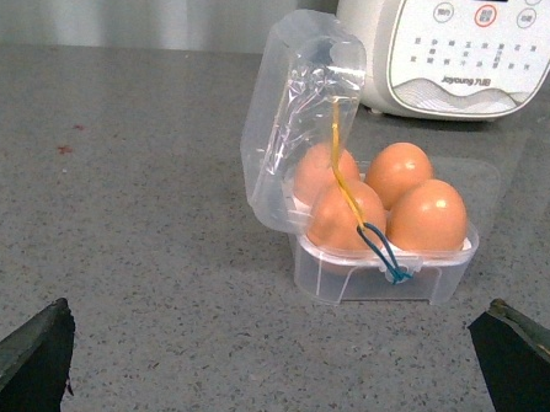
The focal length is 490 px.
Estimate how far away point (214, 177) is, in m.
0.383
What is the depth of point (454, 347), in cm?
24.1
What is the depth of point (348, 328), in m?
0.249
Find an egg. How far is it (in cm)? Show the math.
Pixel: (428, 219)
Endpoints: (390, 215), (466, 215)
Span in pixels = 466 - 390 = 76 px
Actual span ≈ 3.8 cm
Depth = focal length · actual span / span in pixels = 490 · 3.8 / 76 = 24.5 cm
